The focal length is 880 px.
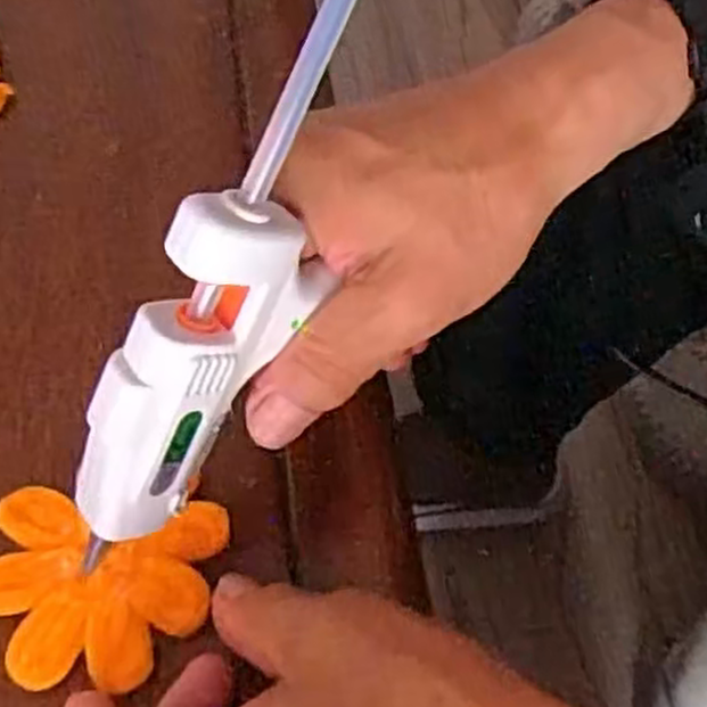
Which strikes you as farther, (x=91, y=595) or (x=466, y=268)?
(x=91, y=595)

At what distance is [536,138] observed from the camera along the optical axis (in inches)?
10.33

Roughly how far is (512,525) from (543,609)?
0.070 metres

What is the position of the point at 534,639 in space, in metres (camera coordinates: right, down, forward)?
(0.150, 0.229, 0.761)

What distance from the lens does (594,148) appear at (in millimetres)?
274

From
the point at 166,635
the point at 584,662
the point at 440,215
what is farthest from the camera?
the point at 584,662

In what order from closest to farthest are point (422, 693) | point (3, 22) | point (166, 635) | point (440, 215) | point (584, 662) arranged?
1. point (422, 693)
2. point (440, 215)
3. point (166, 635)
4. point (3, 22)
5. point (584, 662)

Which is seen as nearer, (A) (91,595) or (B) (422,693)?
(B) (422,693)

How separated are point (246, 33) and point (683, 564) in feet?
1.807

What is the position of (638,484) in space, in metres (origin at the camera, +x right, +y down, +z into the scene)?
(0.241, 0.107, 0.759)

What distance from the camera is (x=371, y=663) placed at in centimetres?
23.6

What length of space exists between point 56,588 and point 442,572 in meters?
0.503

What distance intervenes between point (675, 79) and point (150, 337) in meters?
0.188

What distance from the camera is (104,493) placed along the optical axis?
0.873 ft

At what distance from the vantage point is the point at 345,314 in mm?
265

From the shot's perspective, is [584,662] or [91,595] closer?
[91,595]

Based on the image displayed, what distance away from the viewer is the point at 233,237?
0.770ft

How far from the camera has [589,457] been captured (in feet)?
2.496

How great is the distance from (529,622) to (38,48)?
0.577 meters

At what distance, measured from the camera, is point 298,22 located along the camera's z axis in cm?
51.3

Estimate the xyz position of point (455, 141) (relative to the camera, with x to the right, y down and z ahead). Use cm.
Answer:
(3.1, -6.4, 25.8)

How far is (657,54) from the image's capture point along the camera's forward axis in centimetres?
27.2

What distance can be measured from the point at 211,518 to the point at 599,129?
0.187 m
